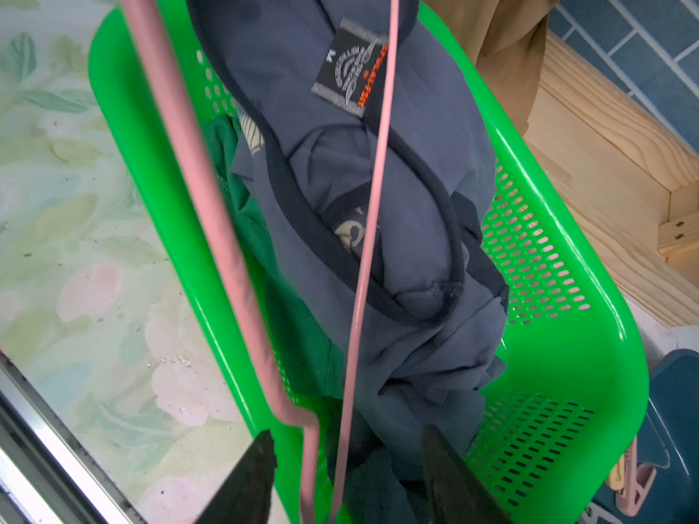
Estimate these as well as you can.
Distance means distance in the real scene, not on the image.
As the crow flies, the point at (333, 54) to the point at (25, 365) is 267 millimeters.
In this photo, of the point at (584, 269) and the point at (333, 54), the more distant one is the point at (584, 269).
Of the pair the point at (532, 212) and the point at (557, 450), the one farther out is the point at (532, 212).
